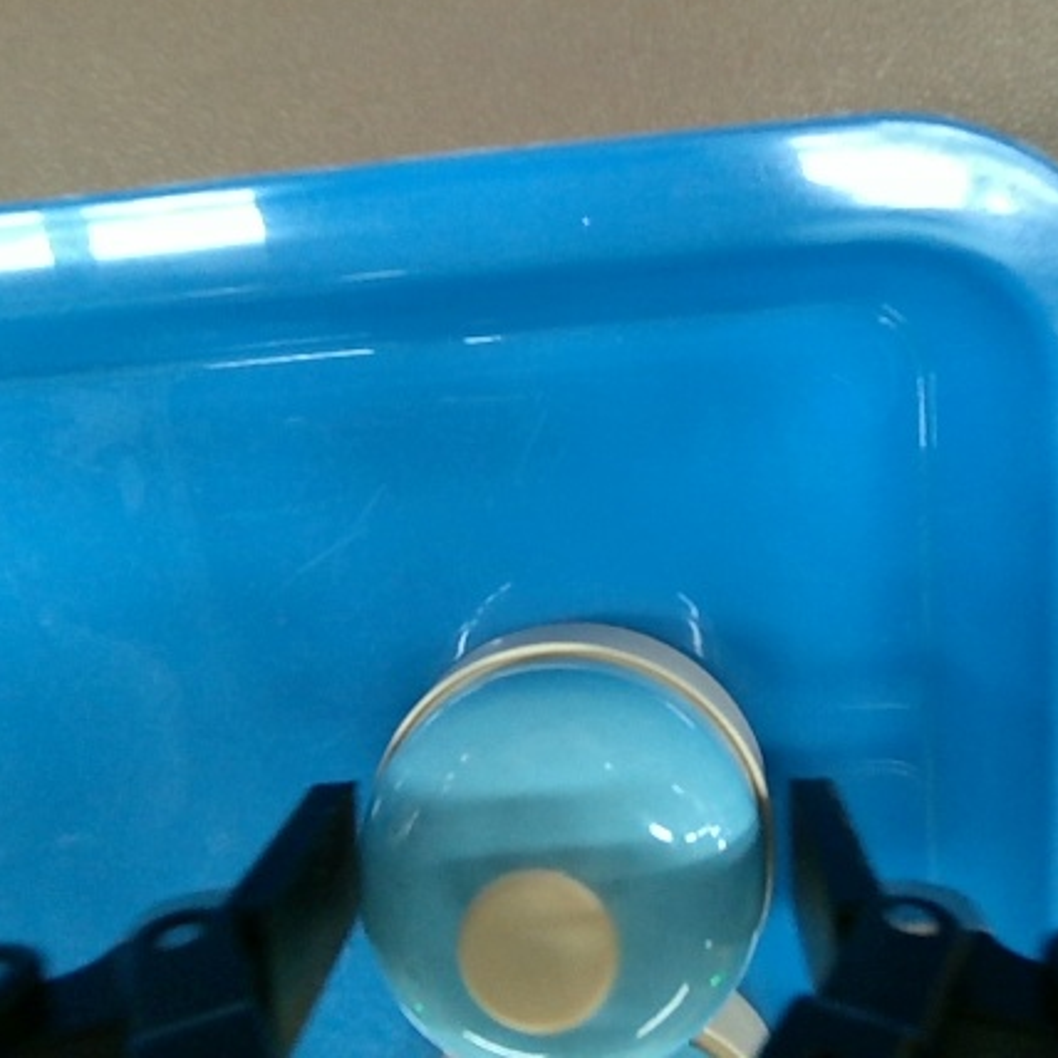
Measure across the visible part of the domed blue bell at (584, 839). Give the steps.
Actual size ≈ 5.8 cm
Opposite edges: (360, 839), (771, 839)
Apparent size = 771 − 360 = 411 px
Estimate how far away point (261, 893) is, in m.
0.120
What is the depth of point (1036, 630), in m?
0.126
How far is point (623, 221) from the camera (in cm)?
10.9
